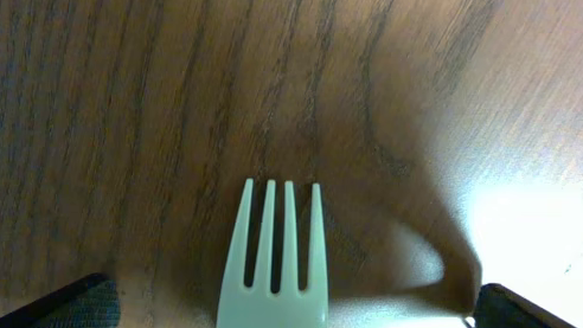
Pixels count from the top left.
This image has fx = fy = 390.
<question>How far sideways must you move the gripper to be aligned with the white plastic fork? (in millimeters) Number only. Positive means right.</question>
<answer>-5</answer>
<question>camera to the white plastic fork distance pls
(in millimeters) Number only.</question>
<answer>86</answer>
